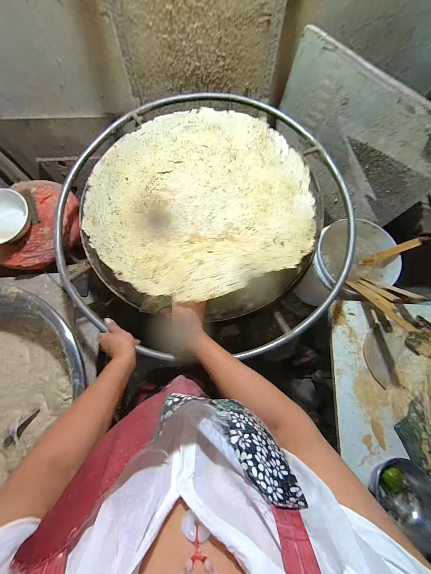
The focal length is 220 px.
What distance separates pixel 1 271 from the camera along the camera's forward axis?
0.927 meters

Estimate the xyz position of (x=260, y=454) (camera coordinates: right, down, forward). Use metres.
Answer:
(0.046, 0.172, 0.222)

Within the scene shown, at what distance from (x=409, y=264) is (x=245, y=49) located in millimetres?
1404

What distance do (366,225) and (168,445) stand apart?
3.036ft

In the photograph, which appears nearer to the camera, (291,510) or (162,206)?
(291,510)

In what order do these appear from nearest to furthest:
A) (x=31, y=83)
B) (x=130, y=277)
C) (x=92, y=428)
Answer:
(x=92, y=428)
(x=130, y=277)
(x=31, y=83)

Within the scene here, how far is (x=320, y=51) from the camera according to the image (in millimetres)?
646

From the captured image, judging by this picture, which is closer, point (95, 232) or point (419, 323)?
point (95, 232)

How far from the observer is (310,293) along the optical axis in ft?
3.208

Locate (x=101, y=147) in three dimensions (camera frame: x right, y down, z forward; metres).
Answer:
(-0.361, -0.442, 0.684)

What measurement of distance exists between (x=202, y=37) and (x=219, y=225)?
1.984 feet

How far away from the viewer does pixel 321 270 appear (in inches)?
29.73

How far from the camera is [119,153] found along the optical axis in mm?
637

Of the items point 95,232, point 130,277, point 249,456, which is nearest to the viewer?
point 249,456

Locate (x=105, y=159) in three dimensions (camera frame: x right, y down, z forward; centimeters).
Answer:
(-32.0, -37.1, 63.0)

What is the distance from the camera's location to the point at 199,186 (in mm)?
596

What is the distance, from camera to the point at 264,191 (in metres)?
0.590

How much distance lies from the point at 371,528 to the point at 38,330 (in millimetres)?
848

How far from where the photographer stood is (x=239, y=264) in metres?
0.455

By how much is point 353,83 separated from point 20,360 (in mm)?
1297

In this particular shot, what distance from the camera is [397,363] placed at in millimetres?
655

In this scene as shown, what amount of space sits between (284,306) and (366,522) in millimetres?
945

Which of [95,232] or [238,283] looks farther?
[95,232]
